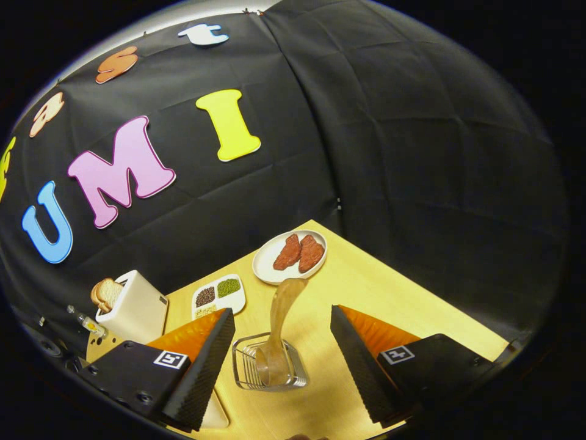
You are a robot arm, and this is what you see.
wooden spoon position in the image: 285,305
yellow table pixel: 376,293
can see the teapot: Nope
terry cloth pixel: Not in this picture
